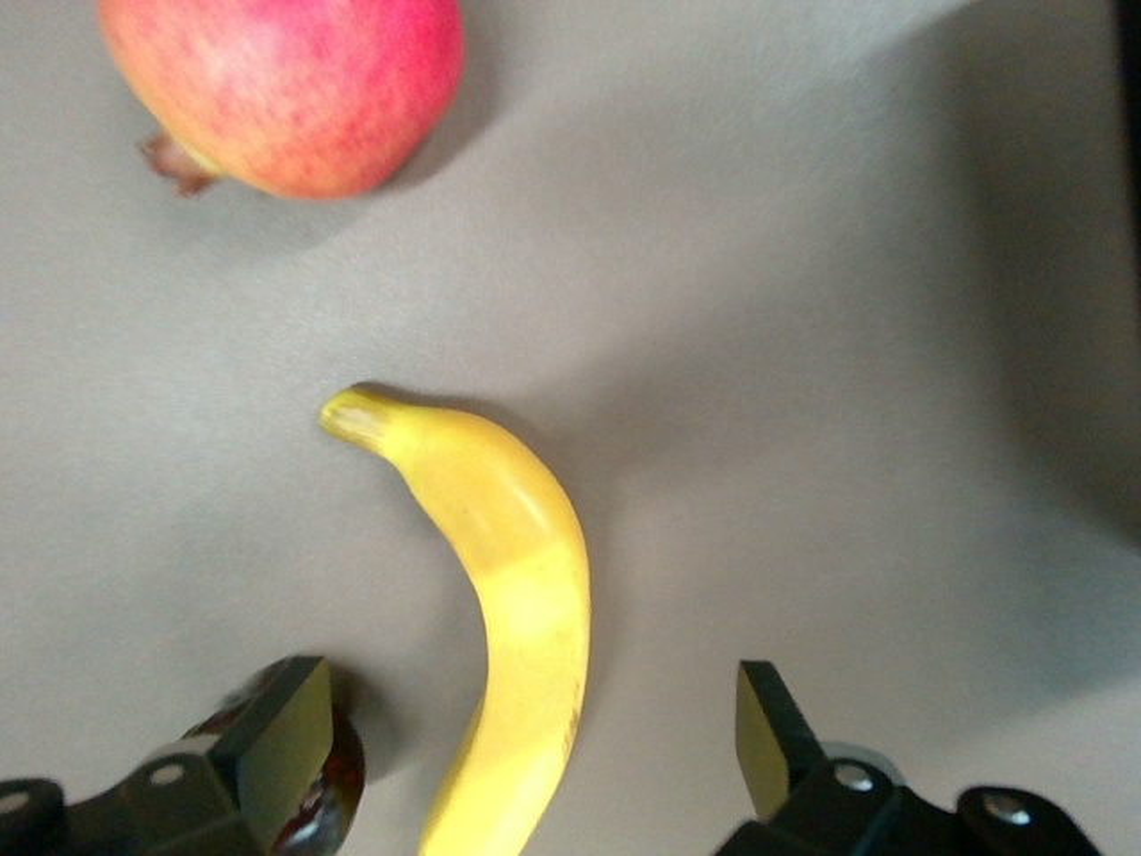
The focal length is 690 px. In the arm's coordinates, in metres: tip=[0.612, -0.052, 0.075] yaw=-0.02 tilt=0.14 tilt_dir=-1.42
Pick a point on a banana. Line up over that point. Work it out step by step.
Banana: at (508, 609)
Spot straight below the gripper: (538, 603)
Error right in the picture ≈ -0.009 m
Error up in the picture ≈ -0.002 m
Picture right, in the arm's axes = (cos(yaw), sin(yaw)) = (cos(-0.02), sin(-0.02)) = (1.000, -0.020)
Picture up, in the arm's axes = (-sin(yaw), cos(yaw)) = (0.020, 1.000)
Move = error right * picture right + error up * picture up = -0.009 * (1.000, -0.020) + (-0.002) * (0.020, 1.000) = (-0.009, -0.002) m
Goal = tip + move = (0.612, -0.052) + (-0.009, -0.002) = (0.603, -0.054) m
Length of the move = sqrt((-0.009)^2 + (-0.002)^2) = 0.009 m
Lined up before the move (within 0.02 m)? 0.009 < 0.02, so yes
